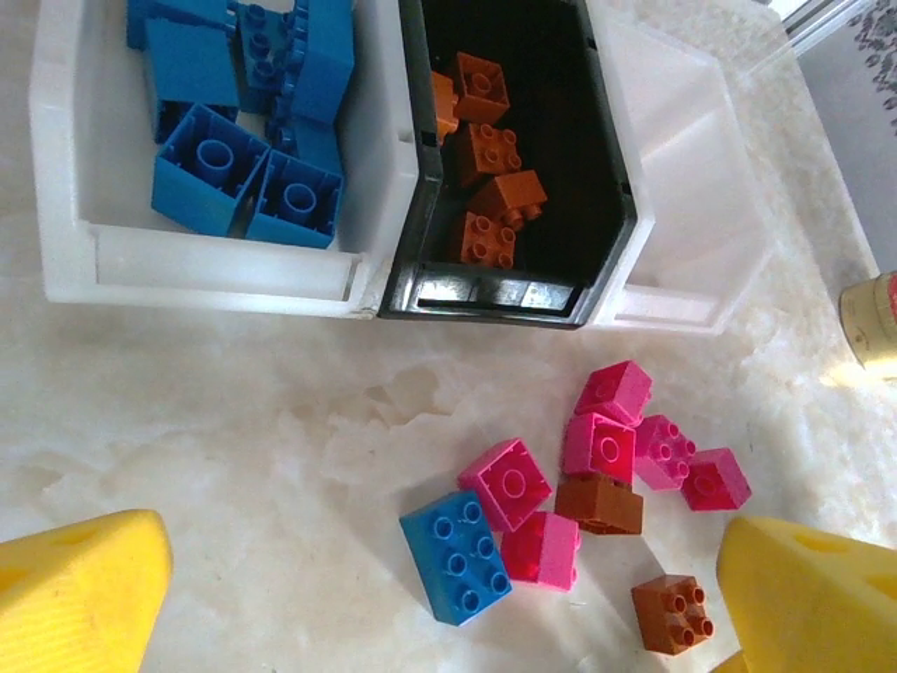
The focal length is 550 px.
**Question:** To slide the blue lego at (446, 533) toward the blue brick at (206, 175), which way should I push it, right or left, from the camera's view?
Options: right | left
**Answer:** left

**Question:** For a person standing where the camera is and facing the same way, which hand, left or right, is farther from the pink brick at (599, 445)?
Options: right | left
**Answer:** left

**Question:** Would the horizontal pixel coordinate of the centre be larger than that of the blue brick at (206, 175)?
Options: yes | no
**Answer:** yes

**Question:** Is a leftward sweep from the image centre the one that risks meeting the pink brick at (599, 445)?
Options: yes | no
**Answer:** no

